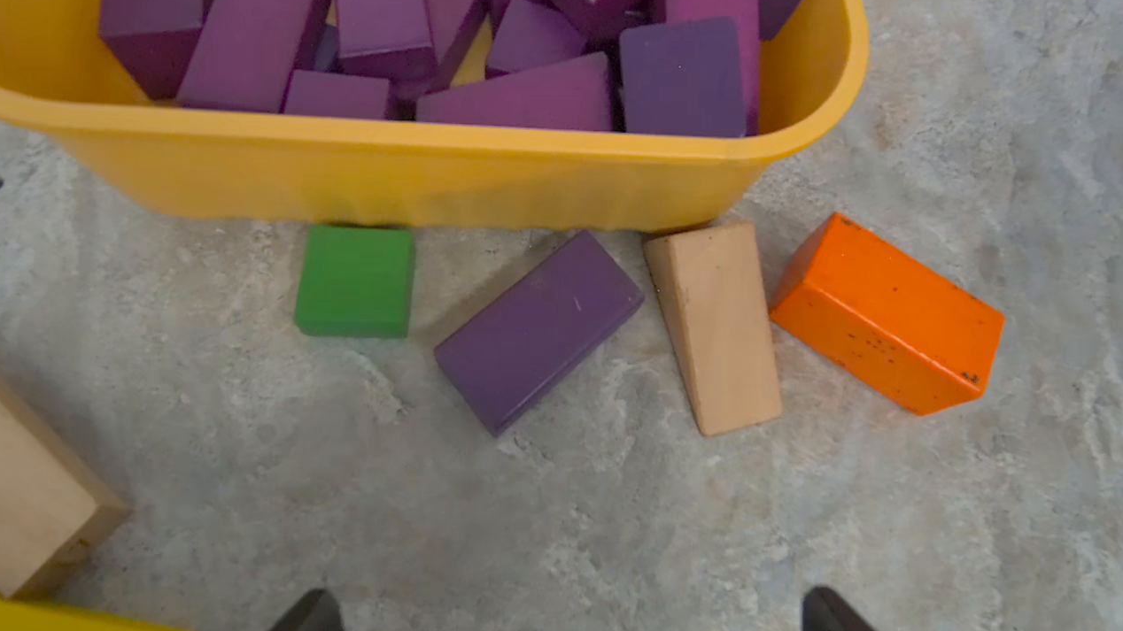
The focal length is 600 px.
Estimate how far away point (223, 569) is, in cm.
15.7
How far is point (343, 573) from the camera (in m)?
0.160
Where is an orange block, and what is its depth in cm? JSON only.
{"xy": [866, 305], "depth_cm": 17.6}
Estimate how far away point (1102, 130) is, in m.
0.256
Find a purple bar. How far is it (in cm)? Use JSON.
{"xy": [507, 357], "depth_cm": 17.2}
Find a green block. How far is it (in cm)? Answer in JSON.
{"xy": [359, 261], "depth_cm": 17.8}
